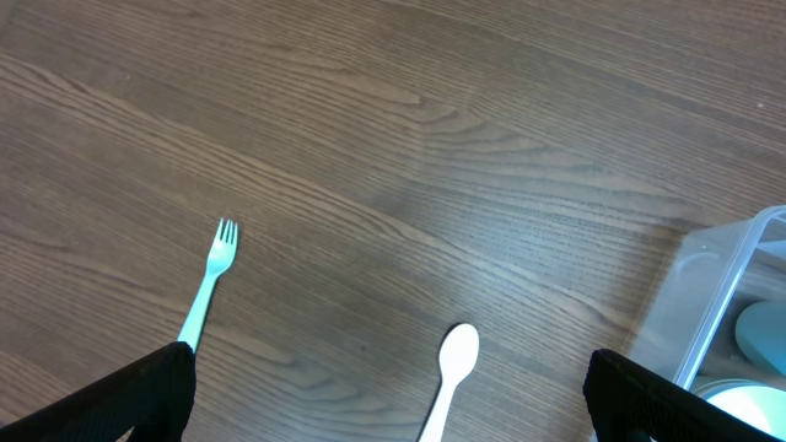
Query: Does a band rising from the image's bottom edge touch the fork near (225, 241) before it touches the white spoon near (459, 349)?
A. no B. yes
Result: A.
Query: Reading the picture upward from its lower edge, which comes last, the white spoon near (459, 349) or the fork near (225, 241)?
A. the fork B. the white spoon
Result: A.
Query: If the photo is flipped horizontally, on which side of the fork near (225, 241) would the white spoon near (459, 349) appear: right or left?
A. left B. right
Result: A.
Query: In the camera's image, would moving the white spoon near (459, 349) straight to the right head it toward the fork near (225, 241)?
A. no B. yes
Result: A.
